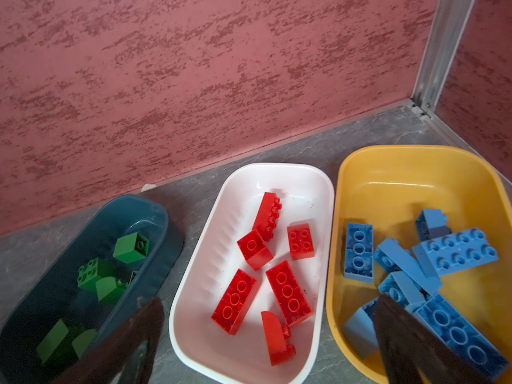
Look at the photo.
Were the blue lego brick located at [456, 252] exchanged with an item placed at the very middle of the picture, in which direction, right or left, would the item be carried?
Options: left | right
Answer: right
To centre the blue lego brick located at [456, 252] in the next shot, should the wrist yaw right or left?
Options: right | left
Answer: right
